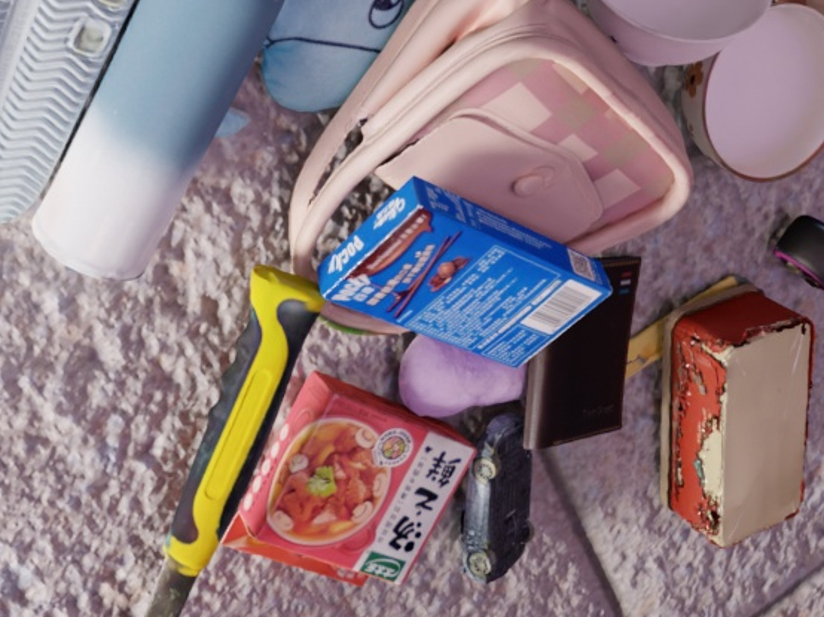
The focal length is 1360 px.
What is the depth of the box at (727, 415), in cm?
94.6
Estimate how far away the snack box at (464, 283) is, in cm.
77.8
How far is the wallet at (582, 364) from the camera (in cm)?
89.0
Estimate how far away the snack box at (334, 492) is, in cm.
85.3
